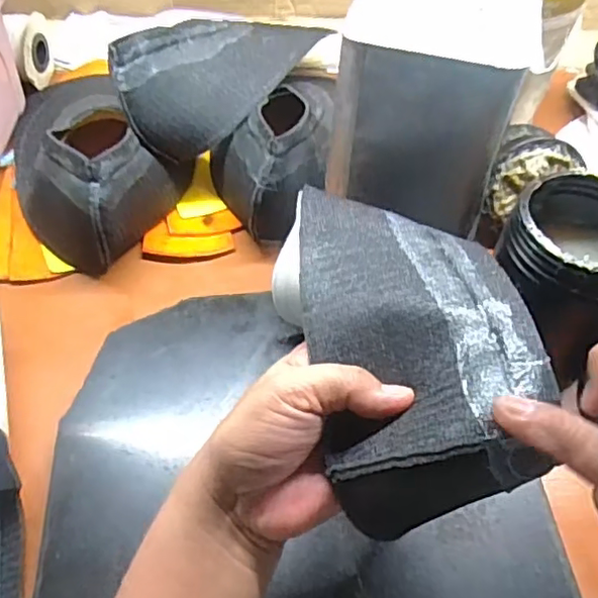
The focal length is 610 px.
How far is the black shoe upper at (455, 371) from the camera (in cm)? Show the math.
Opposite edges: (306, 186), (419, 526)
True size ~ 16.8 cm
Apparent size = sqrt((419 - 306)**2 + (526 - 186)**2) = 358 px
Distance from the camera = focal length * true size / apparent size = 610 * 16.8 / 358 = 28.6 cm
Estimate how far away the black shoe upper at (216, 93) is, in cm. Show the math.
Opposite edges: (121, 102), (333, 31)
True size ~ 19.4 cm
Apparent size = sqrt((333 - 121)**2 + (102 - 31)**2) = 224 px
Distance from the camera = focal length * true size / apparent size = 610 * 19.4 / 224 = 52.8 cm
